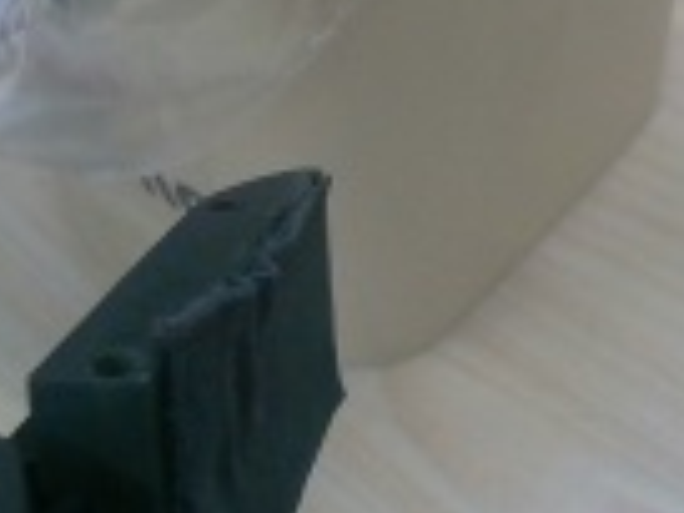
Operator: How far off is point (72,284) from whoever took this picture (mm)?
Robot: 309 mm.
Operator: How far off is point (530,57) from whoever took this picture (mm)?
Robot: 236 mm.
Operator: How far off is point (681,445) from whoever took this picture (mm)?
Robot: 249 mm.
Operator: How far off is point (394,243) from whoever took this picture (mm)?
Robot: 240 mm.
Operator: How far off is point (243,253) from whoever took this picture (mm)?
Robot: 86 mm.
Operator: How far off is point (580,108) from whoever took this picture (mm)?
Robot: 267 mm.
